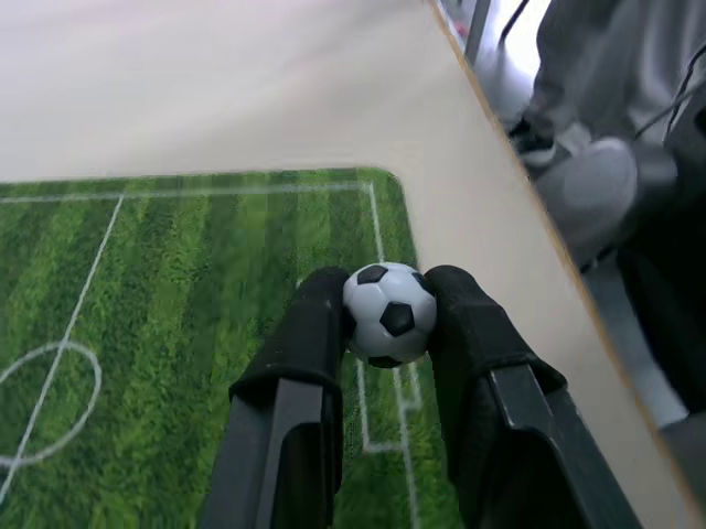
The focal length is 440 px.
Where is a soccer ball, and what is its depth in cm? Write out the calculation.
Pixel: (388, 298)
Edges: (385, 262), (397, 365)
Size in the image = sqrt((397 - 385)**2 + (365 - 262)**2) = 104 px
Actual size ~ 2.2 cm
Depth = focal length * actual size / size in the image = 440 * 2.2 / 104 = 9.3 cm
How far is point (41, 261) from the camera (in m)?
0.170
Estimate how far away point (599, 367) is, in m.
0.135
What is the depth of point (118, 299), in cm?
15.6
